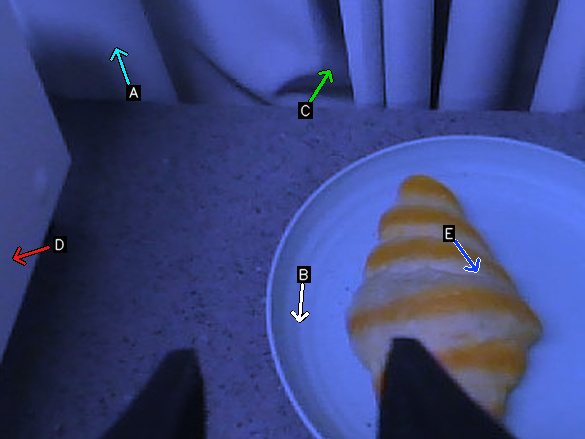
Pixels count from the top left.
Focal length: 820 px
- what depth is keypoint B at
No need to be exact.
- about 40 centimeters
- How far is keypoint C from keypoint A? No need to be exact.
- about 13 centimeters
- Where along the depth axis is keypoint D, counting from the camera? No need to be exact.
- about 38 centimeters
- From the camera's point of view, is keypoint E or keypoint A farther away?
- keypoint A
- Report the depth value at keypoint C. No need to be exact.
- about 52 centimeters
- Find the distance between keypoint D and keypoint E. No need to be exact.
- about 21 centimeters
